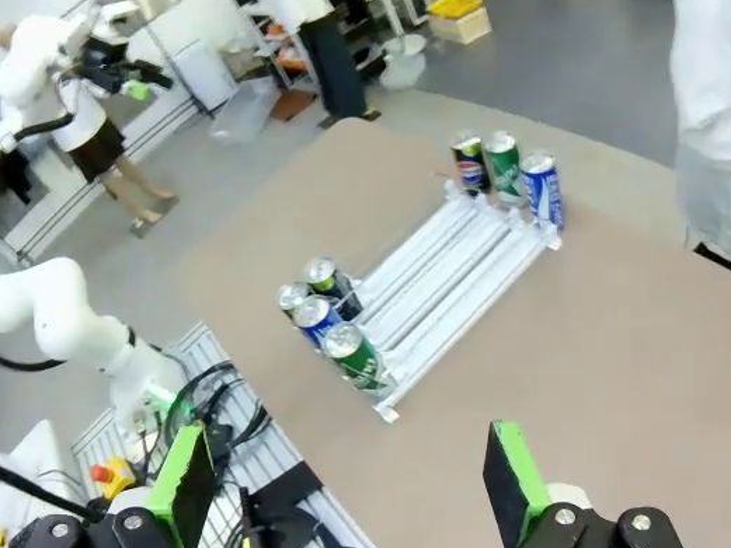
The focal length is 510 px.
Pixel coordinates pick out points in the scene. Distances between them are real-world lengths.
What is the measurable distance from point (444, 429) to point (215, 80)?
12.841 ft

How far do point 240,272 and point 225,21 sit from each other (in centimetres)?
403.8

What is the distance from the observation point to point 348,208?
102.4 centimetres

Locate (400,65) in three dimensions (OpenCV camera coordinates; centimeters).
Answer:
(22.3, -131.9, 304.0)

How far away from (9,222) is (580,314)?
4.578m

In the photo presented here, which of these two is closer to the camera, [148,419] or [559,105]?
[148,419]

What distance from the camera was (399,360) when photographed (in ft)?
2.408

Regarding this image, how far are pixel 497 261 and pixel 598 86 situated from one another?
2.141 metres

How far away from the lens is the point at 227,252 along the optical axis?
3.610ft

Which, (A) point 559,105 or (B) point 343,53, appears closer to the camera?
(A) point 559,105

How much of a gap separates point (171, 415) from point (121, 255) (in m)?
2.585

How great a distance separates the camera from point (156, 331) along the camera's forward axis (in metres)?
2.539

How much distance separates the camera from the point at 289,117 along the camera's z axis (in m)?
3.404

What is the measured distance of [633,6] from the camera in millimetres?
2780

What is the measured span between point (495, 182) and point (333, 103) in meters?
2.227

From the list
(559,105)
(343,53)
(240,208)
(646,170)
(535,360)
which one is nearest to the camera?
(535,360)

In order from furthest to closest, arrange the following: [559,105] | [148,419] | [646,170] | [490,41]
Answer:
[490,41]
[559,105]
[646,170]
[148,419]

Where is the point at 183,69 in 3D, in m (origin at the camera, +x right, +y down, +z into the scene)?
(-1.480, -1.668, 3.749)

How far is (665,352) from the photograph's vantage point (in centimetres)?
57.8

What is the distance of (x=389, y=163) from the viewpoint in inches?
41.93

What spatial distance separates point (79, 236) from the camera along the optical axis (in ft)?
12.526

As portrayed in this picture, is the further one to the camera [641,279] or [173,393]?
[173,393]

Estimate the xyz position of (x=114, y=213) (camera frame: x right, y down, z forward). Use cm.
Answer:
(-202.0, -48.7, 375.9)
